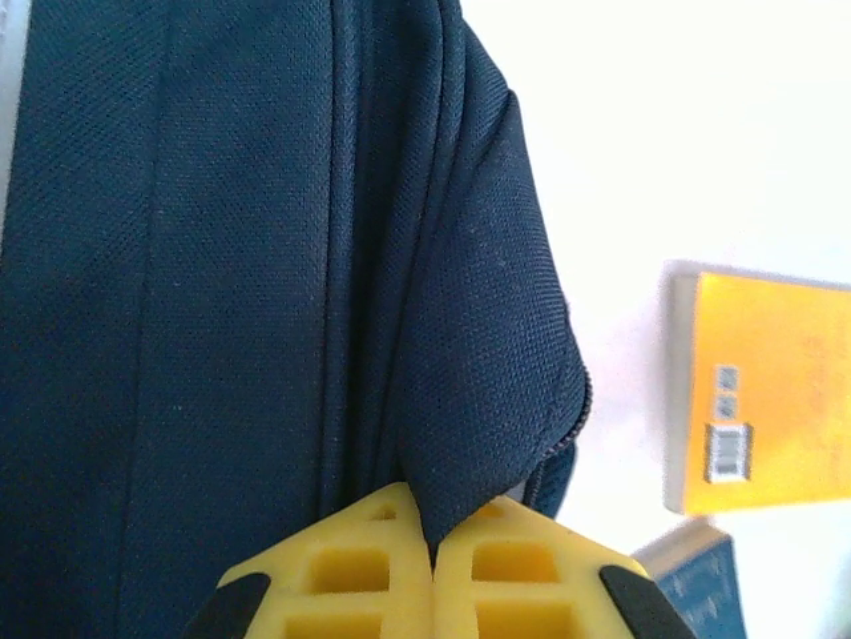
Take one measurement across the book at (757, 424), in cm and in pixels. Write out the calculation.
True size ≈ 14.0 cm
Edges: (757, 278), (757, 505)
Apparent size = 505 - 278 = 227 px
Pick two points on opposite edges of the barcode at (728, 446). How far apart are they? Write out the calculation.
True size ≈ 3.4 cm
Edges: (728, 425), (728, 481)
Apparent size = 481 - 425 = 56 px
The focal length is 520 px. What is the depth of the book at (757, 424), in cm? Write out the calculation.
Depth = focal length · true size / apparent size = 520 · 14.0 / 227 = 32.1 cm
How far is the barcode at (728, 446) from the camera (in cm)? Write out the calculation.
Depth = focal length · true size / apparent size = 520 · 3.4 / 56 = 31.6 cm
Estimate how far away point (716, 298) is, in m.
0.306
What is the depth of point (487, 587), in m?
0.061
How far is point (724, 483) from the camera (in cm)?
31.0
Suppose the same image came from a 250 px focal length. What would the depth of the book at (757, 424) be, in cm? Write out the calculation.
Depth = focal length · true size / apparent size = 250 · 14.0 / 227 = 15.4 cm
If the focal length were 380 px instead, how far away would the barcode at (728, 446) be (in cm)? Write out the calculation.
Depth = focal length · true size / apparent size = 380 · 3.4 / 56 = 23.1 cm
